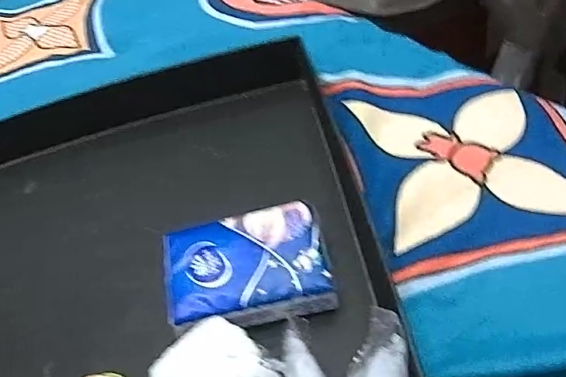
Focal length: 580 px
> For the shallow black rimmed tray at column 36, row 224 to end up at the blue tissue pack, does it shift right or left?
right
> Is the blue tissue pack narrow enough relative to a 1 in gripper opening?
no
